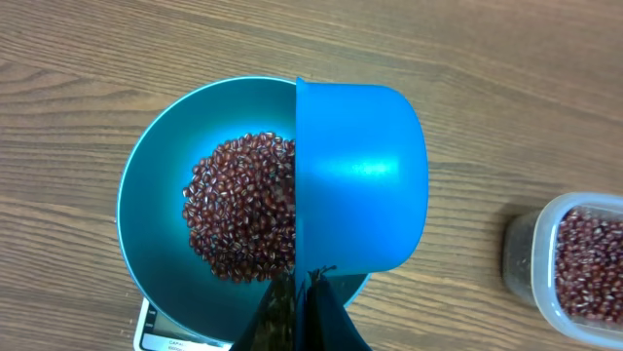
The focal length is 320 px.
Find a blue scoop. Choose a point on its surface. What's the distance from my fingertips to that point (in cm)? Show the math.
Where the fingertips would meet: pixel (308, 290), depth: about 9.5 cm
Blue scoop: pixel (362, 165), depth: about 9.5 cm
Ahead = object depth - fingertip depth = 9.5 - 9.5 = 0.0 cm
Right of the fingertips: about 1.6 cm
Down from the fingertips: about -3.8 cm
Straight-line distance = sqrt(ahead^2 + right^2 + down^2) = sqrt(0.0^2 + 1.6^2 + (-3.8)^2) = 4.1 cm
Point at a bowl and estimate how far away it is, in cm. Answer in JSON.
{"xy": [240, 105], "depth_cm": 23.3}
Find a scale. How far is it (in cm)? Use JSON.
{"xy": [159, 335], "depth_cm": 25.6}
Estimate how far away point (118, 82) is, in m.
0.296
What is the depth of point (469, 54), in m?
0.343
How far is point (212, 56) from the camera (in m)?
0.310
